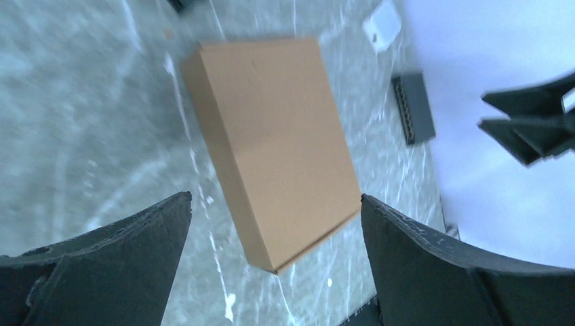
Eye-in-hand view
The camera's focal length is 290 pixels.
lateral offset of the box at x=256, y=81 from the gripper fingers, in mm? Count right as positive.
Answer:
-31
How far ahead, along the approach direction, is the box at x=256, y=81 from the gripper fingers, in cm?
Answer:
20.8
